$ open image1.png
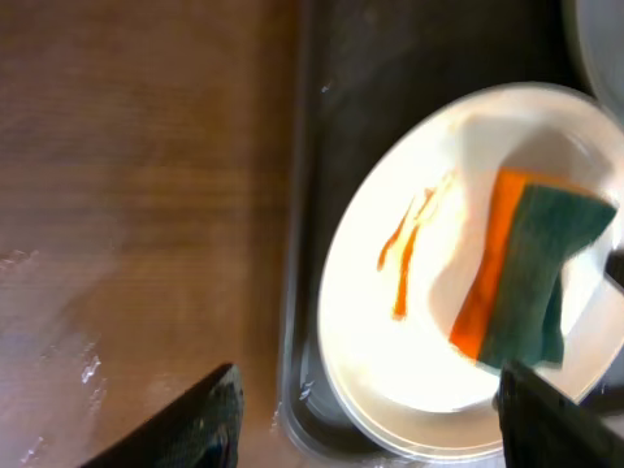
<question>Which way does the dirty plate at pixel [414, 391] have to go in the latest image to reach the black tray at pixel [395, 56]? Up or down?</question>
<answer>up</answer>
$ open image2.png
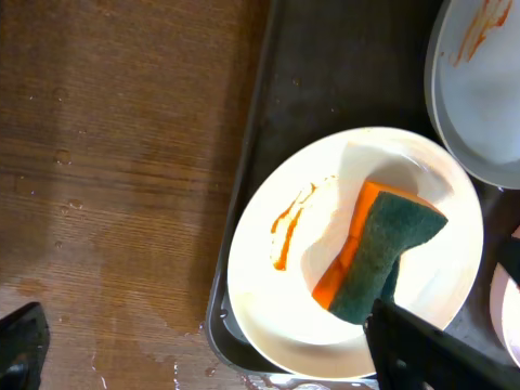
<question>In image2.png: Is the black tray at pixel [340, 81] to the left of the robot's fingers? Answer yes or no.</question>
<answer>no</answer>
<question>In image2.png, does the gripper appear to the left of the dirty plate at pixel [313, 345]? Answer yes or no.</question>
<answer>yes</answer>
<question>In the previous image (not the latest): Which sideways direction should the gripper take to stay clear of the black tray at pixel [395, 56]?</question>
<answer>left</answer>
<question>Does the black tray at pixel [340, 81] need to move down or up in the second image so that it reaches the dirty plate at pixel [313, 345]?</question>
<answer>down</answer>
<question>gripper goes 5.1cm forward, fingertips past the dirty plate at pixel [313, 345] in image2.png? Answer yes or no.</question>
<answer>no</answer>
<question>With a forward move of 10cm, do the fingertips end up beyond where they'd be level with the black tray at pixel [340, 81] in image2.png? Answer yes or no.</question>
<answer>no</answer>
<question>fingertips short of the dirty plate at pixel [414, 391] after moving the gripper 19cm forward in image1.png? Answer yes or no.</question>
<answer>no</answer>
